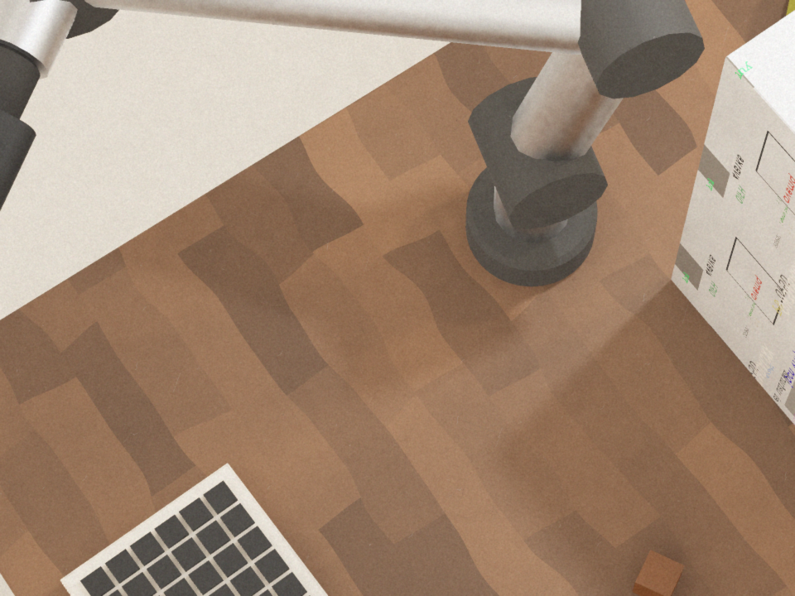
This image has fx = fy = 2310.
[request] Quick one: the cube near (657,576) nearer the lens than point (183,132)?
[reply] Yes
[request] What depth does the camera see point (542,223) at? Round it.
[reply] 147 cm
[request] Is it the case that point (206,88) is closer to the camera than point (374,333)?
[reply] No
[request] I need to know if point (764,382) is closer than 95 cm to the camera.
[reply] No
